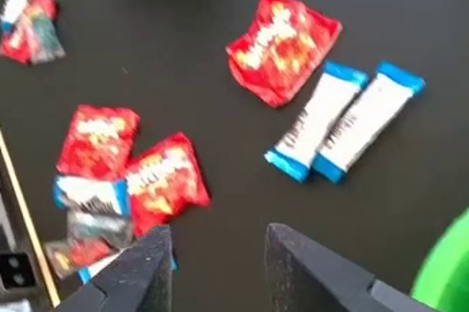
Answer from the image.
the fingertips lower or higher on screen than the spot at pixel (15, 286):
Higher.
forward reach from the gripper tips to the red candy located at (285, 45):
28.0 cm.
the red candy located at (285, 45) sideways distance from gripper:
Right 7.3 cm.
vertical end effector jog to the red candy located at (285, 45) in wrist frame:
Up 2.2 cm.
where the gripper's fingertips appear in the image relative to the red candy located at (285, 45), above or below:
Below.
